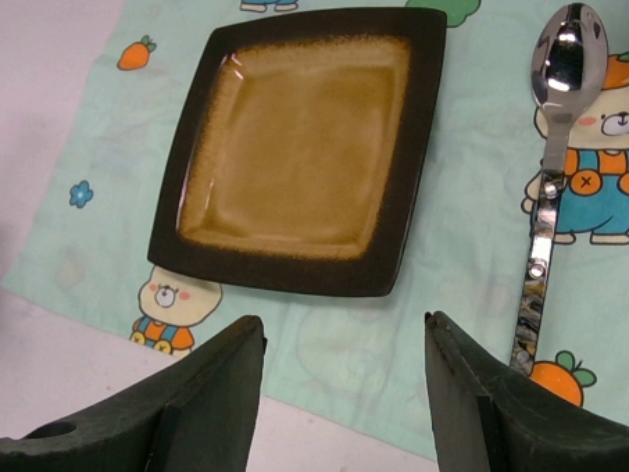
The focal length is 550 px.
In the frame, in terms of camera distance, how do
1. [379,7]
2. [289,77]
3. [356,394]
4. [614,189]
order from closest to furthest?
[614,189]
[356,394]
[379,7]
[289,77]

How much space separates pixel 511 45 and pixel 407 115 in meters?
0.081

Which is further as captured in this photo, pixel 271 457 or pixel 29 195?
pixel 29 195

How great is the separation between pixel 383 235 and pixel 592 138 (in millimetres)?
129

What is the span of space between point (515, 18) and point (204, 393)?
13.12 inches

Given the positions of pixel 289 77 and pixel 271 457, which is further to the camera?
pixel 289 77

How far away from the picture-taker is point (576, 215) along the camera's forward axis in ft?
0.949

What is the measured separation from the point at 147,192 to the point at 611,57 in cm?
34.5

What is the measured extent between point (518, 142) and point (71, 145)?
1.300 feet

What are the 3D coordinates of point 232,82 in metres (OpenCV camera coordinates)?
(-0.062, -0.116, 0.428)

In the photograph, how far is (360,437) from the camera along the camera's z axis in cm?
31.1

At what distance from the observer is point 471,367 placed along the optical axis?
0.323 feet

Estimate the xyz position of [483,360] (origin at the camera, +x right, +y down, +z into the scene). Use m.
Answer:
(0.033, 0.024, 0.103)

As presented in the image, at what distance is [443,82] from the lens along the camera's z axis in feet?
1.158

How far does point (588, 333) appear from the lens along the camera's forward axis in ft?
0.881

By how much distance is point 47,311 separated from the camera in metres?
0.466

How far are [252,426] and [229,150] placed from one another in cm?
31.0

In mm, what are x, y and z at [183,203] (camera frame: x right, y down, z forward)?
(-93, -23, 405)

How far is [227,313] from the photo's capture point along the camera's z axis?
0.380m

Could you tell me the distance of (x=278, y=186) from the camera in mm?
385

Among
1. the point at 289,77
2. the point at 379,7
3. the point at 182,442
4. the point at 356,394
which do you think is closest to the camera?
the point at 182,442

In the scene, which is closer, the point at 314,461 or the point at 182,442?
the point at 182,442

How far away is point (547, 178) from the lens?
29.7cm
